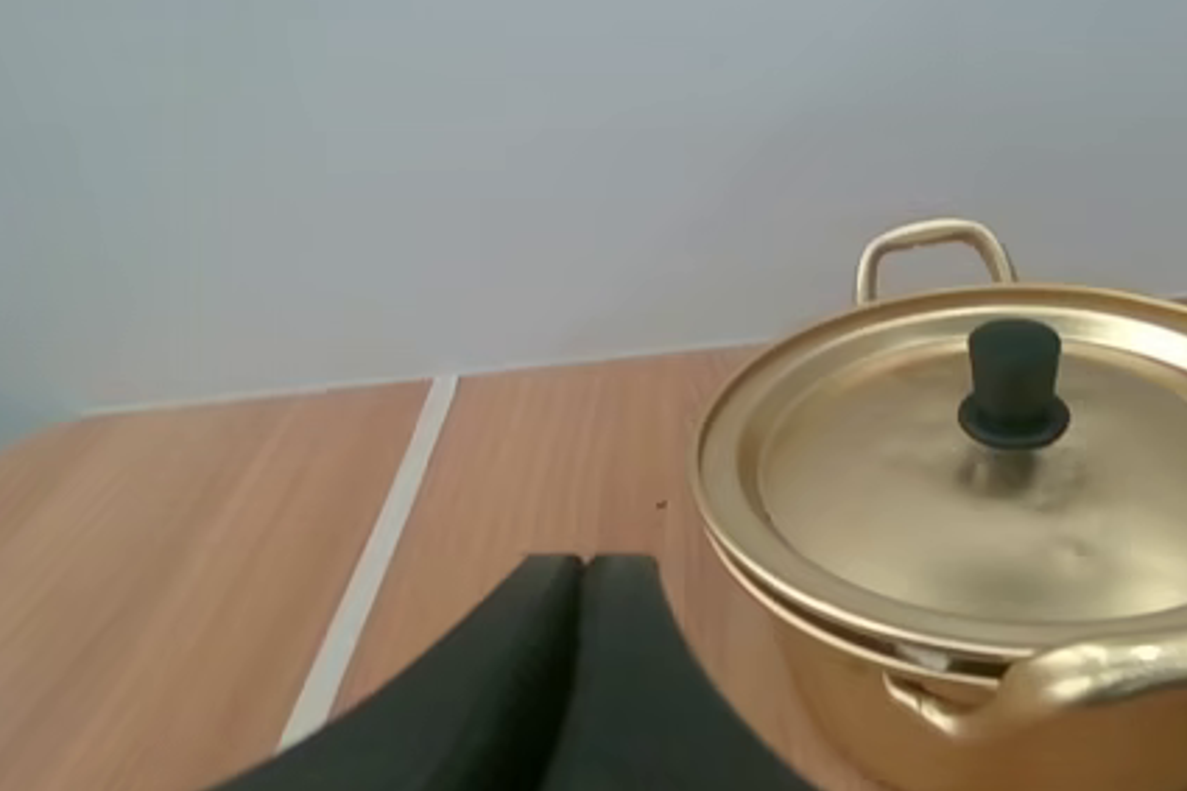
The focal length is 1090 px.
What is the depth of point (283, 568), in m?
0.395
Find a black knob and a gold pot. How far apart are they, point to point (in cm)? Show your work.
Black knob: at (1009, 409), depth ~ 27.3 cm
Gold pot: at (1048, 526), depth ~ 24.8 cm
Difference across the image ~ 2.5 cm
Depth difference = 27.3 - 24.8 = 2.5 cm
Straight-line distance = sqrt(difference across the image**2 + depth difference**2) = sqrt(2.5**2 + 2.5**2) = 3.5 cm
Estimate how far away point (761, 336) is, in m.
0.503
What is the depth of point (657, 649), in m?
0.096
